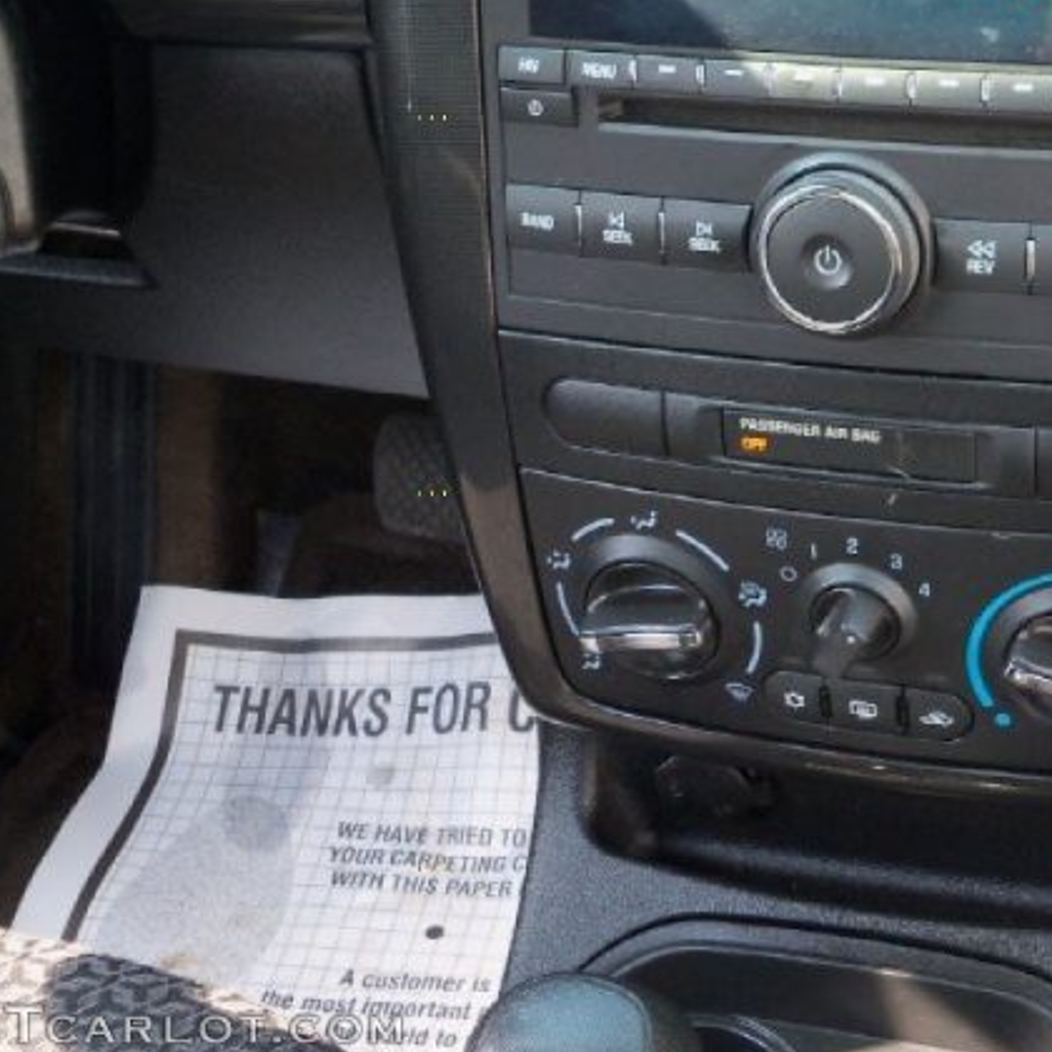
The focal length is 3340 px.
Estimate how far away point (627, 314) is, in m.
0.910
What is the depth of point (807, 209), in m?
0.861
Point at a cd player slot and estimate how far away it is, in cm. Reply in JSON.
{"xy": [855, 126], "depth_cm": 86.9}
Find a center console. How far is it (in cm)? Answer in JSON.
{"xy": [900, 291], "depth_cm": 86.1}
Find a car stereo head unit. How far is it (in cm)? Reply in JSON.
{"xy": [875, 126], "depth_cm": 86.8}
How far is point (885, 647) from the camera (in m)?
0.919
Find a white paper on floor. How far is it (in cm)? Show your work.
Location: (306, 812)
Opposite edges: (101, 767), (527, 857)
Size in pixels = sqrt((527 - 101)**2 + (857 - 767)**2) = 435 px
Actual size ~ 14.7 cm
Depth = focal length * actual size / size in pixels = 3340 * 14.7 / 435 = 112.9 cm
